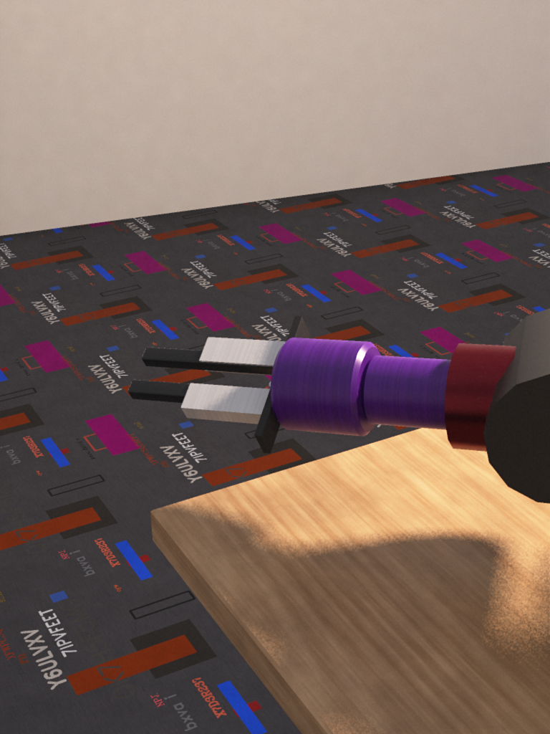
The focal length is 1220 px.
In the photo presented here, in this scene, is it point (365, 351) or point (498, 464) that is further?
point (365, 351)

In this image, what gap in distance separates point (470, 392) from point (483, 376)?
13 millimetres

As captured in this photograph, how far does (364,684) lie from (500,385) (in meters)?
0.204

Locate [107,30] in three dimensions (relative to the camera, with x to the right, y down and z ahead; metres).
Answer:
(-0.443, -0.887, 3.212)

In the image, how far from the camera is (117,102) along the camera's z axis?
10.834 ft

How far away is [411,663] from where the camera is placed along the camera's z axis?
74.5 centimetres

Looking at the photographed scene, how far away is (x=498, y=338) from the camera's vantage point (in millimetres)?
2693

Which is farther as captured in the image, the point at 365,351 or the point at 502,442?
the point at 365,351

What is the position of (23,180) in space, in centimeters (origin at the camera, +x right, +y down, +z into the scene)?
(-68.5, -50.8, 331.3)

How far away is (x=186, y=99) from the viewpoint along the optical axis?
3359 mm

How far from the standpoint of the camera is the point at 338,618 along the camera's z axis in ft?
2.578

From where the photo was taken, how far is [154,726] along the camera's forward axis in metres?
1.651

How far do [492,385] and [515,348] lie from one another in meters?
0.035

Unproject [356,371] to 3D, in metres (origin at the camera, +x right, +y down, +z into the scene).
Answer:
(0.056, 0.003, 0.825)

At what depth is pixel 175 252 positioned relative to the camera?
3.208m

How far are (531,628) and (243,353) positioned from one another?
284 mm

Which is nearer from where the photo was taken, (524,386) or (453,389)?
(524,386)

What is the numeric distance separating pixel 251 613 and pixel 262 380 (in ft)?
5.772

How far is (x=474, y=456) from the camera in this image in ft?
3.147

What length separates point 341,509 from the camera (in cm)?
89.8

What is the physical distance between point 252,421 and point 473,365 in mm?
168
